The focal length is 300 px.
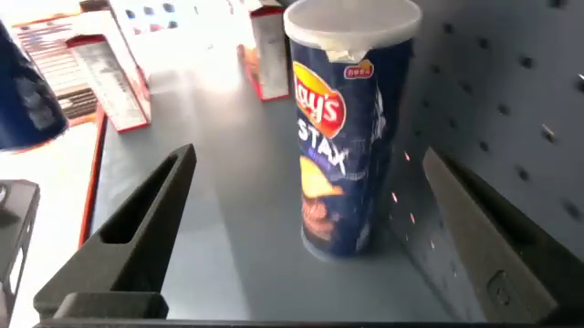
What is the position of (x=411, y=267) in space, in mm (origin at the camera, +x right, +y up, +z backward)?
(111, -94, -271)

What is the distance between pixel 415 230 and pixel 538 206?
12.0cm

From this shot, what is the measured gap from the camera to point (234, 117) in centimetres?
44.2

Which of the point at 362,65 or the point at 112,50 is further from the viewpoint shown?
the point at 112,50

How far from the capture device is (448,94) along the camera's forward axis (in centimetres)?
18.4

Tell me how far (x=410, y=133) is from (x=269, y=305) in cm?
18.6

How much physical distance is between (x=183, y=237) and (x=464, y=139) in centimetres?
26.4

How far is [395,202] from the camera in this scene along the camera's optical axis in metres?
0.28

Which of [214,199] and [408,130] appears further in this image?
[214,199]

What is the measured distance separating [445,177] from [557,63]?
79 millimetres

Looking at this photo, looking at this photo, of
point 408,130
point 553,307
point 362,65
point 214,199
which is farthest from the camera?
point 214,199

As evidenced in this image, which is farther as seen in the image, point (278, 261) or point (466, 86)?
point (278, 261)

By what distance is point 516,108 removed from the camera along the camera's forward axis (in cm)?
14.6

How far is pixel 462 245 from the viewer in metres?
0.10

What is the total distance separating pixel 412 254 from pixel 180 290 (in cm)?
21.4

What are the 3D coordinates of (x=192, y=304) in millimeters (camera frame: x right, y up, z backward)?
(-84, -122, -256)

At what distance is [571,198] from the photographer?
133 mm

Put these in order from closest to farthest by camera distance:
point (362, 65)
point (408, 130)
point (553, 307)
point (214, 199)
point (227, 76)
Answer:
point (553, 307), point (362, 65), point (408, 130), point (214, 199), point (227, 76)

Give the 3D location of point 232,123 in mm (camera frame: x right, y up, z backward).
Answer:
(-84, 59, -431)

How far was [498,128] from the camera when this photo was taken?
15.8 cm

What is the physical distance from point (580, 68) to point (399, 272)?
8.01 inches

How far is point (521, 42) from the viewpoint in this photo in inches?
5.33

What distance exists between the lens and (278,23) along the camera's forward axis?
39.6cm
